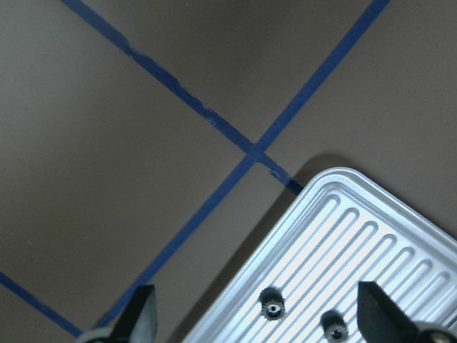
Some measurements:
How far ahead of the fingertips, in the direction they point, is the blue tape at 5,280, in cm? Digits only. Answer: 14.7
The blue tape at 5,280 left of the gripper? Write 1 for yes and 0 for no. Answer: 1
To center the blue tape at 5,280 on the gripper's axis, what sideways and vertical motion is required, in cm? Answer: 22.8 to the left; 6.2 down
